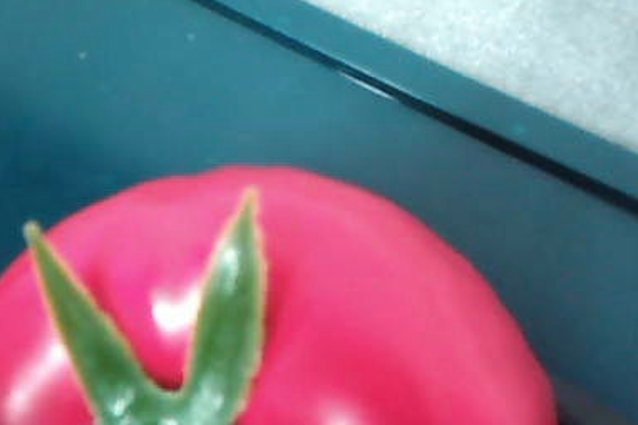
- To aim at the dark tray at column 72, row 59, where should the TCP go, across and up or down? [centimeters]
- Just 4.2 cm to the left and 3.8 cm up.
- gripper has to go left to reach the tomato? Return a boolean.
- false
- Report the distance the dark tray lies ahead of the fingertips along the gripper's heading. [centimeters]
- 7.1 cm forward.
